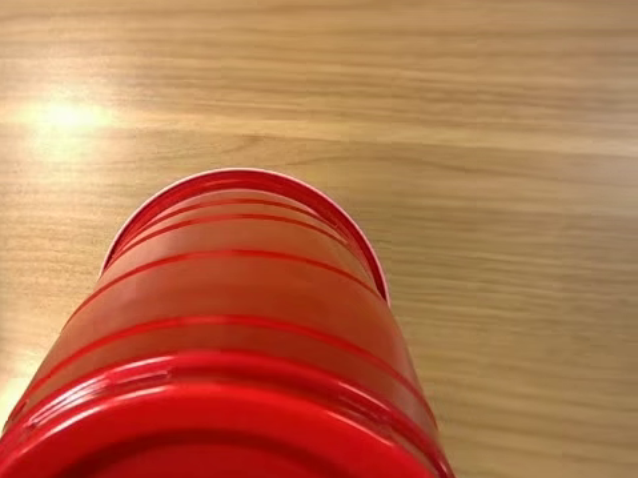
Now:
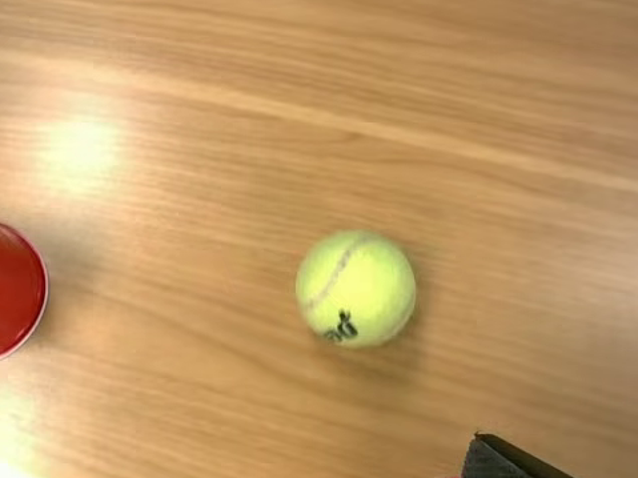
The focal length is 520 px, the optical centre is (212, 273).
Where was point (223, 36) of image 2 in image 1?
[92, 43]
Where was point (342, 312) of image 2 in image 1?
hidden
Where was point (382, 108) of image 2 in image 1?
[284, 99]
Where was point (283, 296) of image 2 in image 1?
hidden
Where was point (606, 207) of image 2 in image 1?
[559, 177]
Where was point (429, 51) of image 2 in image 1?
[332, 17]
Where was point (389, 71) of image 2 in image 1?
[287, 51]
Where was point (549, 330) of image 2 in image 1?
[501, 338]
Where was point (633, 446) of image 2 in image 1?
[606, 459]
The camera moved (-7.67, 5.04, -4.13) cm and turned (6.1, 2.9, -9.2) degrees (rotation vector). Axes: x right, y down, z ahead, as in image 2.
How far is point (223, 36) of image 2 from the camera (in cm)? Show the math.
Match in image 1: (92, 43)
Lens distortion: small
Without the rotation = (92, 43) rotated by (-6.1, -2.9, 9.2) degrees = (103, 87)
Shift in x = 103 - 223 = -120 px
Pixels from centre = 103 - 212 = -109 px
Depth = (focal length * move right - pixels from centre * move ahead) / shift = (520 * (-7.67) - (-109) * (-4.13)) / (-120) = (-3988.4 - 450.17) / (-120) = -4438.57 / (-120) = 37.0 cm
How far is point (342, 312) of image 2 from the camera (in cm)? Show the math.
Match in image 1: hidden, so can't triangulate
Estimated depth: about 26.5 cm
